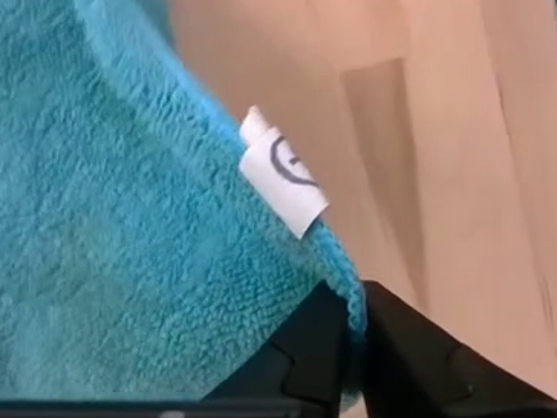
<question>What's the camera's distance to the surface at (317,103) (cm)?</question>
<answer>The camera is 21.2 cm from the surface at (317,103).</answer>
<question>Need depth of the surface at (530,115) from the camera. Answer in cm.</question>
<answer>It's about 25.9 cm away.</answer>
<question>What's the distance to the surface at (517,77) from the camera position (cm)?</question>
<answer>Depth: 25.4 cm.</answer>
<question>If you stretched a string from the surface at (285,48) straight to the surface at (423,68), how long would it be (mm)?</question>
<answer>I'd say 70 mm.</answer>
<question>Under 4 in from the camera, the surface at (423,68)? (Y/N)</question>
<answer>N.</answer>
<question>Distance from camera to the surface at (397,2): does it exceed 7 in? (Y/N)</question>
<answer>Y.</answer>
